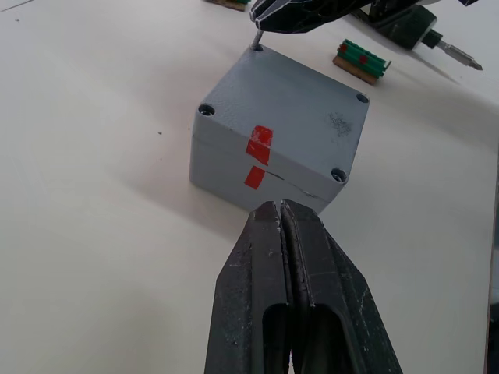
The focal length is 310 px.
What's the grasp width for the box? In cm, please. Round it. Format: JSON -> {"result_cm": 8}
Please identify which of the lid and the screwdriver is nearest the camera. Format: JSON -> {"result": "lid"}
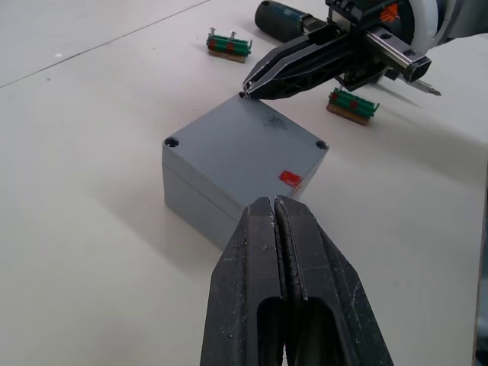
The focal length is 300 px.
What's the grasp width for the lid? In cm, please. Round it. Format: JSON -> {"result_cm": 7}
